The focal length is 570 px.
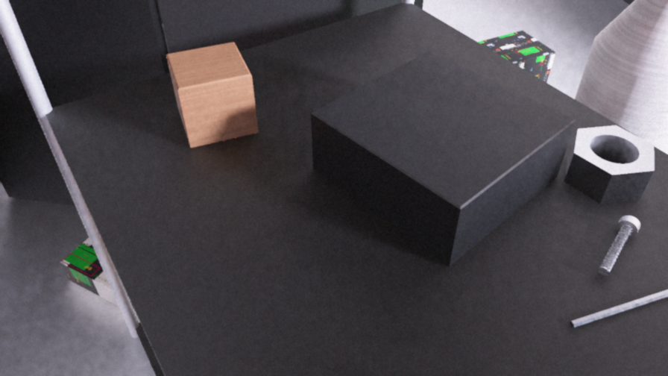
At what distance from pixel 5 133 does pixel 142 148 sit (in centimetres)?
35.1

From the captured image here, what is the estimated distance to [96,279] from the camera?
54.7 cm

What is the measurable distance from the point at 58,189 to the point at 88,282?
0.143m

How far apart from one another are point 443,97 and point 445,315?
11.7cm

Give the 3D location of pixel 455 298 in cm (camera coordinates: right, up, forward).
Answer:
(5.4, -4.9, 25.7)

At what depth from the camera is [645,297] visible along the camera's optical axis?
9.96 inches

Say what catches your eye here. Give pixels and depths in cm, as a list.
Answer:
- cube [213, 93]: 31.8 cm
- bolt [625, 231]: 27.6 cm
- nut [607, 174]: 28.9 cm

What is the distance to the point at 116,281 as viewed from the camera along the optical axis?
47.7cm

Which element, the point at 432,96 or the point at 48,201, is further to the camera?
the point at 48,201

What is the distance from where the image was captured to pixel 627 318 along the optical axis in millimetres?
248

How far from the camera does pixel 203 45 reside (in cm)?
51.0

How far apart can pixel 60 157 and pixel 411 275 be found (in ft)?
0.845

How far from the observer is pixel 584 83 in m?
0.475

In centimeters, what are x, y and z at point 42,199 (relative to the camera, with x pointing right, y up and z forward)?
(-33.5, -1.3, 66.1)

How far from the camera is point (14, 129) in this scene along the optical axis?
0.592 meters

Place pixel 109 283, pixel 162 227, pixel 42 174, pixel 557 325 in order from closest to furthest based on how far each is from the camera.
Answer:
pixel 557 325
pixel 162 227
pixel 109 283
pixel 42 174

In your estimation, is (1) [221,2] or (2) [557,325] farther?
(1) [221,2]

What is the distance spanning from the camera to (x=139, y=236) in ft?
0.936
